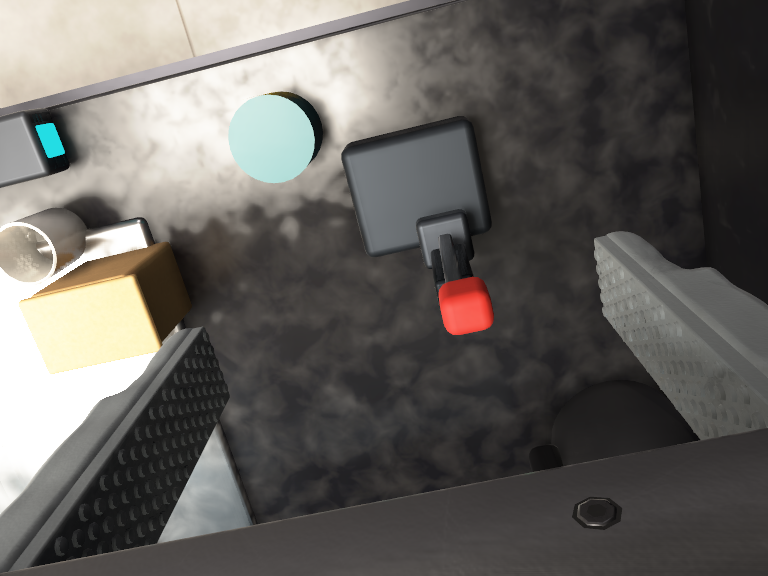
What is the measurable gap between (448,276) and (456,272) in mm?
10

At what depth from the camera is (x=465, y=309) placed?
0.500 m

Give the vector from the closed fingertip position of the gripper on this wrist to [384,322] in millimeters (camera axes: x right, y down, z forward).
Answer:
(-5, 39, 720)

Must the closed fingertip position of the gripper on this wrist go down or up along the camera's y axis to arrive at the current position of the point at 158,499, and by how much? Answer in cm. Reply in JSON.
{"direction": "down", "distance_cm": 3.6}

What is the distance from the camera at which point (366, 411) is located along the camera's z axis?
95.3 centimetres

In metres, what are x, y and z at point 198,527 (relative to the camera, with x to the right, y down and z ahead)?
(-0.289, 0.373, 1.013)

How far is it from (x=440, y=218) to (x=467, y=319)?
0.259 m

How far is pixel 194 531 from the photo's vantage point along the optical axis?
101.6 centimetres

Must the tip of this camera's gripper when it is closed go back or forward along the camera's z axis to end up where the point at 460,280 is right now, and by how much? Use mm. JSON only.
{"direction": "forward", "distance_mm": 347}

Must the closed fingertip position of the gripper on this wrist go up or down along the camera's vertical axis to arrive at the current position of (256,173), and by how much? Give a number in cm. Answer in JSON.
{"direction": "up", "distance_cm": 14.3}

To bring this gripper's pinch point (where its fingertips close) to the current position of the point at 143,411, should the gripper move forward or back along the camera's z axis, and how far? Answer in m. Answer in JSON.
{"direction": "back", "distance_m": 0.043}

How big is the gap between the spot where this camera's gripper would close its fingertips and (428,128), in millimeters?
604

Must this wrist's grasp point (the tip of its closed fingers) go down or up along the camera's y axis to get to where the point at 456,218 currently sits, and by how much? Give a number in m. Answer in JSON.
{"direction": "up", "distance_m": 0.088}

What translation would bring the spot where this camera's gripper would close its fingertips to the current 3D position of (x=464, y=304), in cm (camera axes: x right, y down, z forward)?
(5.6, 0.3, 31.4)

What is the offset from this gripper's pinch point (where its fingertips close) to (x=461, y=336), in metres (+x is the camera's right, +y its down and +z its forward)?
(0.103, 0.058, 0.723)

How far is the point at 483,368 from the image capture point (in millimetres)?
924

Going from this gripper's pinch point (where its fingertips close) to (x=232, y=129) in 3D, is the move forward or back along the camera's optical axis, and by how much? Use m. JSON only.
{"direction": "forward", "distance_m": 0.560}

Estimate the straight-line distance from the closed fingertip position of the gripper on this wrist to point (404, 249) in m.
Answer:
0.618

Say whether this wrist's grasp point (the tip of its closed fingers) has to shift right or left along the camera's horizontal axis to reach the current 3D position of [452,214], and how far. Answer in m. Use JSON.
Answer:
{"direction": "right", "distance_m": 0.073}
